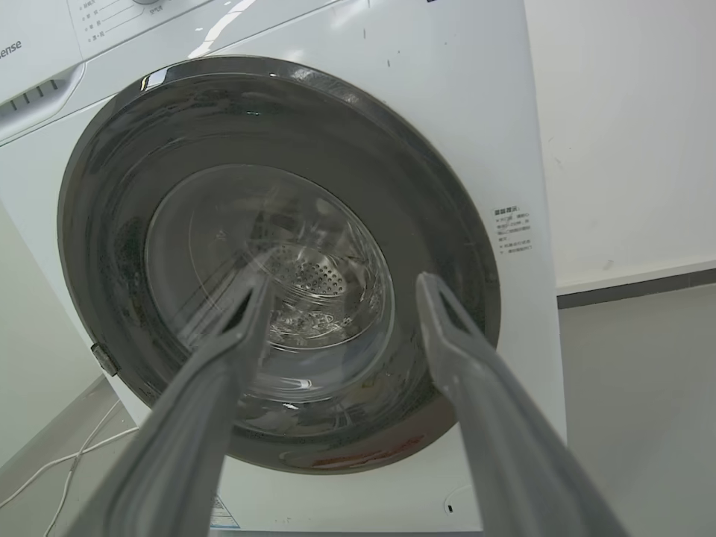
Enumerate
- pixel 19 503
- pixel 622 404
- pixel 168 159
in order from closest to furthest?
pixel 168 159, pixel 622 404, pixel 19 503

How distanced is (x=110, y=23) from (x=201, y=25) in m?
0.117

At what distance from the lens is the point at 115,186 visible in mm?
381

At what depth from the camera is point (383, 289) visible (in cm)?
40.4

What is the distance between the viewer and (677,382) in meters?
0.711

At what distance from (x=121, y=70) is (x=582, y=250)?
100.0 centimetres

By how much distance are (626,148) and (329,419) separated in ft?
2.800

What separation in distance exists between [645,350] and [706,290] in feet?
0.947

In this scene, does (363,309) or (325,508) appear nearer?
(363,309)

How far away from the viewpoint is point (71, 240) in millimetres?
410

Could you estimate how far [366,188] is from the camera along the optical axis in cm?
32.9

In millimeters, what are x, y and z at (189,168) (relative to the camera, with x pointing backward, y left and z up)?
(-371, 173, 103)

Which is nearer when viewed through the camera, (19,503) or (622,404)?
(622,404)

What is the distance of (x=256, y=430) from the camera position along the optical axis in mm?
487

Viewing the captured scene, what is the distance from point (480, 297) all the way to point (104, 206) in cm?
40.5

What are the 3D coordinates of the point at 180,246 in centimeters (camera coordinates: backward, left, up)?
(-45.0, 22.2, 2.8)

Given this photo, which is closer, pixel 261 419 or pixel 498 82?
pixel 498 82

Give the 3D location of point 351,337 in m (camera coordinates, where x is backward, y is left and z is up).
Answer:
(-0.465, 0.009, -0.086)

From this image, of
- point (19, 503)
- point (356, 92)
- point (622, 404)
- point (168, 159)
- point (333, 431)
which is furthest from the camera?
point (19, 503)

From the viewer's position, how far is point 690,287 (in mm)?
943

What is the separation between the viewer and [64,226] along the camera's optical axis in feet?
1.320

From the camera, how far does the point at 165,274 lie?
455 millimetres

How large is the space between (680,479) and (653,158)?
0.641 m
